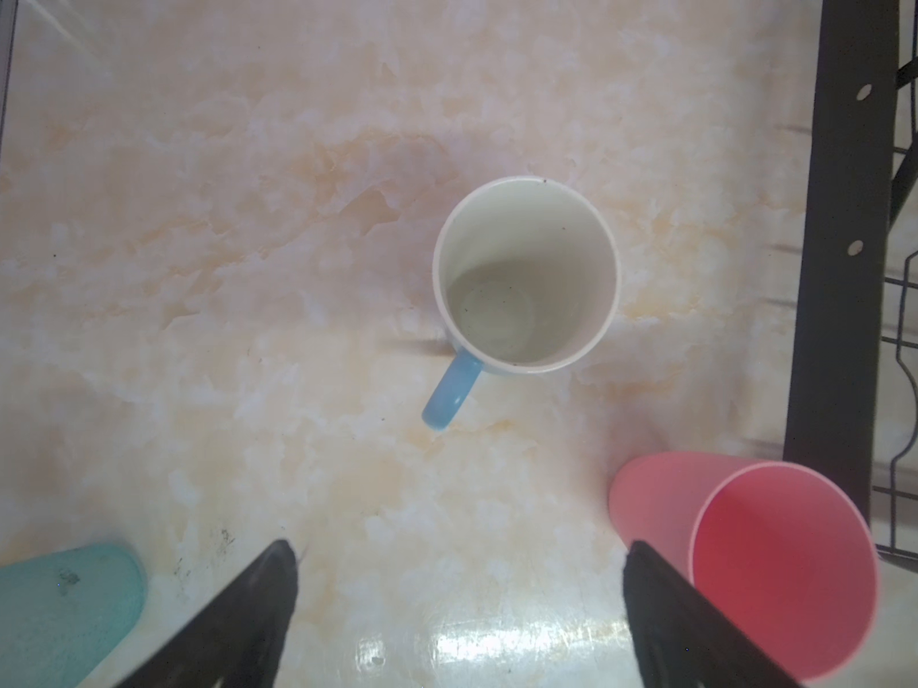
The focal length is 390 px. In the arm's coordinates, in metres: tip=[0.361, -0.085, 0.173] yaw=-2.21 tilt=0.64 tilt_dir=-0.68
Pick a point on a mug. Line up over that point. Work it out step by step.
Mug: pixel (556, 247)
Where the gripper would land: (449, 468)
Gap right in the image ≈ 0.057 m
Gap up in the image ≈ 0.117 m
Image right, in the arm's axes = (cos(yaw), sin(yaw)) = (cos(-2.21), sin(-2.21)) = (-0.597, -0.803)
Image up, in the arm's axes = (-sin(yaw), cos(yaw)) = (0.803, -0.597)
Move = gap right × image right + gap up × image up = 0.057 × (-0.597, -0.803) + 0.117 × (0.803, -0.597) = (0.060, -0.116) m
Goal = tip + move = (0.361, -0.085) + (0.060, -0.116) = (0.421, -0.201) m
Length of the move = √(0.060² + (-0.116)²) = 0.131 m
Lined up to begin with (within 0.02 m)? 0.131 ≥ 0.02, so no
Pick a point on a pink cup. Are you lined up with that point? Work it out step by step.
Pink cup: pixel (755, 526)
Where the gripper would land: (449, 468)
Gap right in the image ≈ 0.161 m
Gap up in the image ≈ -0.021 m
Image right, in the arm's axes = (cos(yaw), sin(yaw)) = (cos(-2.21), sin(-2.21)) = (-0.597, -0.803)
Image up, in the arm's axes = (-sin(yaw), cos(yaw)) = (0.803, -0.597)
Move = gap right × image right + gap up × image up = 0.161 × (-0.597, -0.803) + (-0.021) × (0.803, -0.597) = (-0.113, -0.117) m
Goal = tip + move = (0.361, -0.085) + (-0.113, -0.117) = (0.248, -0.202) m
Length of the move = √((-0.113)² + (-0.117)²) = 0.163 m
Lined up (within 0.02 m)? 0.163 ≥ 0.02, so no
